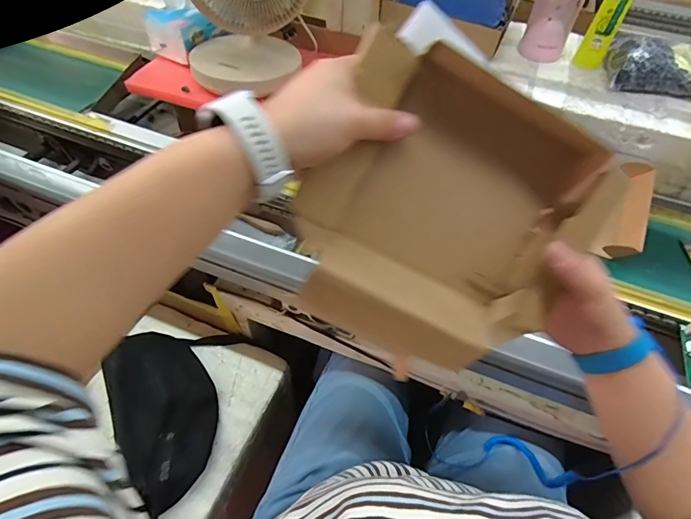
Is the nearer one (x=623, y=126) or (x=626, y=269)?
(x=626, y=269)

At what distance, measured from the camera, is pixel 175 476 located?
555mm

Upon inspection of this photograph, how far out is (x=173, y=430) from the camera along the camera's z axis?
589mm

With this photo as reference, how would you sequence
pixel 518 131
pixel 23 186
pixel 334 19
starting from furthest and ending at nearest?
1. pixel 334 19
2. pixel 23 186
3. pixel 518 131

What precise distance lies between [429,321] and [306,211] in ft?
0.411

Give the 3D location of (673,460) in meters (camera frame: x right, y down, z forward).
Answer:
(0.274, 0.168, 0.346)

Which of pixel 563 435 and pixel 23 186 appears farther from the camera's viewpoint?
pixel 23 186

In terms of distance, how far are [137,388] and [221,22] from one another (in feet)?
1.850

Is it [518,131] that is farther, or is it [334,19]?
[334,19]

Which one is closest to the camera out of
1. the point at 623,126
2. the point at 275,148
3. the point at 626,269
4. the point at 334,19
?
the point at 275,148

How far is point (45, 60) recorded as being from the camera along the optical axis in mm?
853

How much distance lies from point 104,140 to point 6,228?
0.241 metres

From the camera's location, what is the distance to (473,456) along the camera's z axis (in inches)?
21.87

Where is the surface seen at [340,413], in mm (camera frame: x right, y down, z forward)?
(-6, 204, 549)

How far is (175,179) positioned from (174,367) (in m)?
0.509

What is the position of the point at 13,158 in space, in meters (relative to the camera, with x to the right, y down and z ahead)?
(-0.505, -0.154, 0.632)

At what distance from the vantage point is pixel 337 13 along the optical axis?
77.1 centimetres

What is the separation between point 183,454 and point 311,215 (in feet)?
1.512

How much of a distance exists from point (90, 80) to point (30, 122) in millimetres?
135

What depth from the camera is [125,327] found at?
0.759ft

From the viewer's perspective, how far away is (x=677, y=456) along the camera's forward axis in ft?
1.131

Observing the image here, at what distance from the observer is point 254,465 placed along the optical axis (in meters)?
0.719

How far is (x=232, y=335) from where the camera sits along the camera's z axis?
73.6 centimetres
